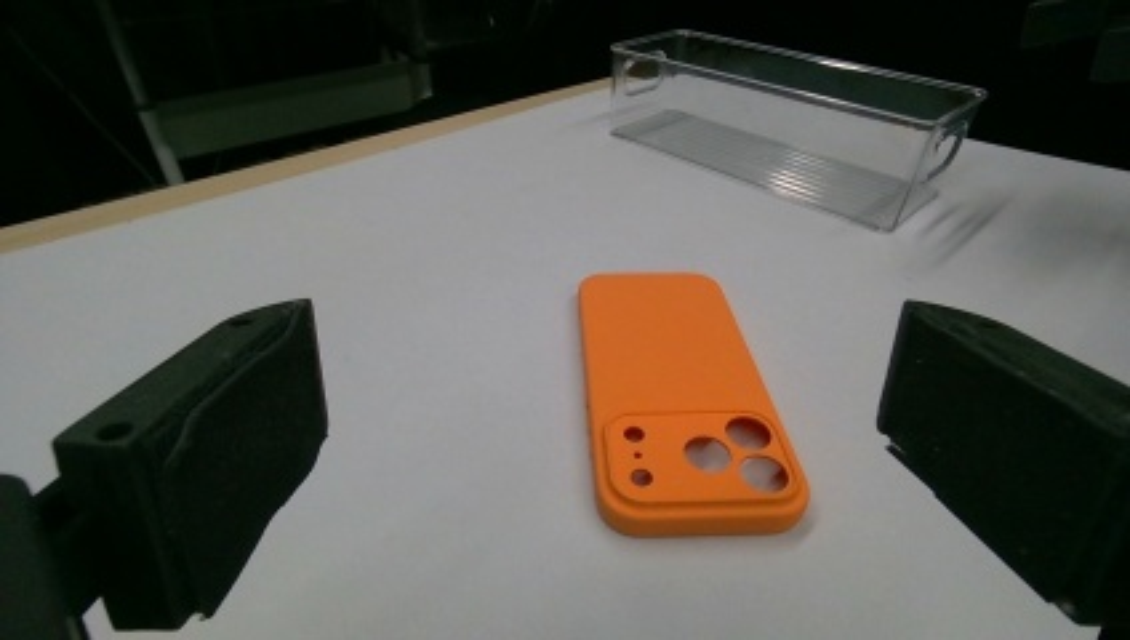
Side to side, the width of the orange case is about 7.4 cm.
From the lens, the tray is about 37.1 cm away.
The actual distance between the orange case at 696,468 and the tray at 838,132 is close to 26.9 cm.
